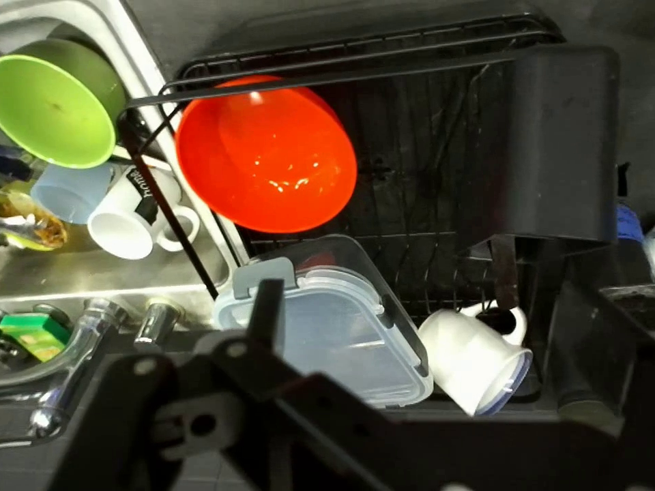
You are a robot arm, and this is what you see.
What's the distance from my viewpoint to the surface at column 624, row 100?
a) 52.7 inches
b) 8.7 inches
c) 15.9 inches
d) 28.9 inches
c) 15.9 inches
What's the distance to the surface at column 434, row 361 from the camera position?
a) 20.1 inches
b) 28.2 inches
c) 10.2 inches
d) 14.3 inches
a) 20.1 inches
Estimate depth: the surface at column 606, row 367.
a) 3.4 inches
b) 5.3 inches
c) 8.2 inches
b) 5.3 inches
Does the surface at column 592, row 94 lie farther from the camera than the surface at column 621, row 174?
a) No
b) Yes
a) No
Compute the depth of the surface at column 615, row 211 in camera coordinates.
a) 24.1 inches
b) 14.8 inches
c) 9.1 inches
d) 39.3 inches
c) 9.1 inches
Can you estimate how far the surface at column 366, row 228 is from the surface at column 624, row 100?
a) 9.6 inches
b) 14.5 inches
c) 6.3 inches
a) 9.6 inches
